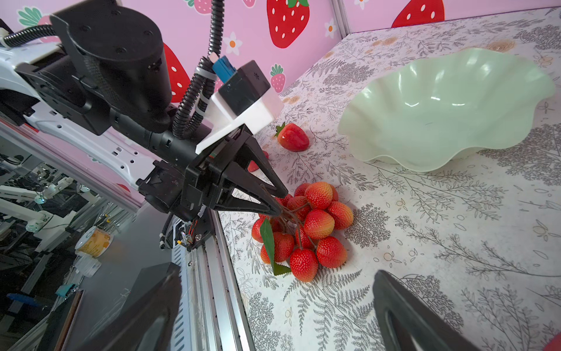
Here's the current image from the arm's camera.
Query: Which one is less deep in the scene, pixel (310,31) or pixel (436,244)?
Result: Of the two, pixel (310,31) and pixel (436,244), the one nearest the camera is pixel (436,244).
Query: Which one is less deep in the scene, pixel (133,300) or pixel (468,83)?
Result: Of the two, pixel (133,300) and pixel (468,83), the one nearest the camera is pixel (468,83).
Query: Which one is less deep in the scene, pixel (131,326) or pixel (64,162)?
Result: Of the two, pixel (131,326) and pixel (64,162), the one nearest the camera is pixel (131,326).
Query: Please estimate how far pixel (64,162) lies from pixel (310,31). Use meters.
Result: Measured in 3D, the distance from pixel (64,162) to pixel (310,31) is 0.910 meters.
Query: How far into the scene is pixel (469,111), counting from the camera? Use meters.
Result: The depth at pixel (469,111) is 0.289 meters.
